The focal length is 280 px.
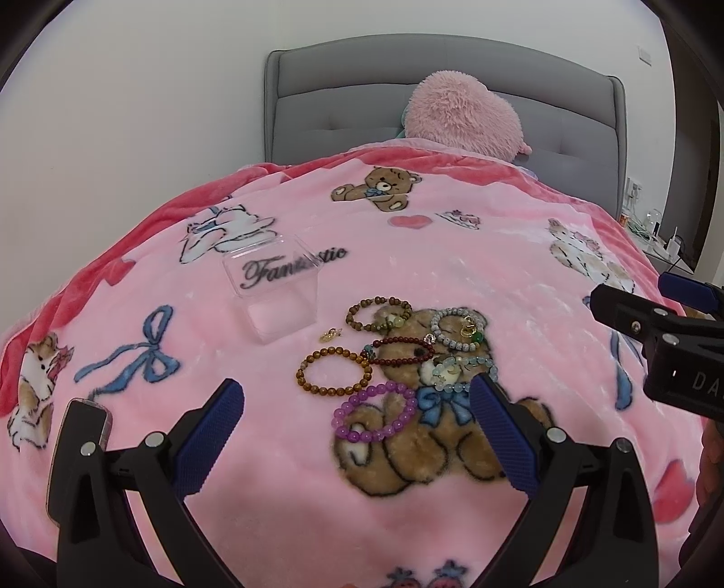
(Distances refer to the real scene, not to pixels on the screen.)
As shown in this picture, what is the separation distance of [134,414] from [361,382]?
24.1cm

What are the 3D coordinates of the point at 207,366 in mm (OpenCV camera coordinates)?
(-163, 67, 263)

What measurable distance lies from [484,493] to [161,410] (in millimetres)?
295

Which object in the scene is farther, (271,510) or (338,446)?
(338,446)

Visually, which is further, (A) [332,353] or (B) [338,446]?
(A) [332,353]

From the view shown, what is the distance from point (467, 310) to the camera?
0.325 m

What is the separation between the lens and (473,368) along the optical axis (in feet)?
0.839

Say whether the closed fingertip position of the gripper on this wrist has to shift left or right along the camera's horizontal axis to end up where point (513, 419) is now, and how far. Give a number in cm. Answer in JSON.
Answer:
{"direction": "right", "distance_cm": 4.9}

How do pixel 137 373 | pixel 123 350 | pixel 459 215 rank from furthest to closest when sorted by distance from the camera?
pixel 459 215 → pixel 123 350 → pixel 137 373

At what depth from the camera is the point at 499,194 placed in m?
0.579

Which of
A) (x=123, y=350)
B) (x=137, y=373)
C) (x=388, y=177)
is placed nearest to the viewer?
(x=137, y=373)

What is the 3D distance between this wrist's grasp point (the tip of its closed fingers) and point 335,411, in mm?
110

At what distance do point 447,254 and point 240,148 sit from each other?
1002 millimetres

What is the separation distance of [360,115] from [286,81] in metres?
0.437

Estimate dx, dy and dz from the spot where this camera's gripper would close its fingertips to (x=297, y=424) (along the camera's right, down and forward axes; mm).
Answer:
(-51, 66, 86)

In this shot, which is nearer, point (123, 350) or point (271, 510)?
point (271, 510)

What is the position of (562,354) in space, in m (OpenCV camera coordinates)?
(0.228, 0.056, 0.246)

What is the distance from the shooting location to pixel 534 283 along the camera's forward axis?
0.347 meters

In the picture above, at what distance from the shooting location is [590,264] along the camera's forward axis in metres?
0.387

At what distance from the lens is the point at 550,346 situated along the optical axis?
0.258 metres

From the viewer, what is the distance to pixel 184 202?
591mm

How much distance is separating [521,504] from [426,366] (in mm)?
162

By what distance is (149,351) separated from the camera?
0.265 metres

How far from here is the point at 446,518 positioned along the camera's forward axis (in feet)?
0.480

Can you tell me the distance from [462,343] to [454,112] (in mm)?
761

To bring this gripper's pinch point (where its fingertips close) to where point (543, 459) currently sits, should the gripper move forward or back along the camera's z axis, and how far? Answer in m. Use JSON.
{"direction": "back", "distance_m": 0.075}

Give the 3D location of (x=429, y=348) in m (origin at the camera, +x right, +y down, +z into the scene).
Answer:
(0.073, 0.045, 0.278)
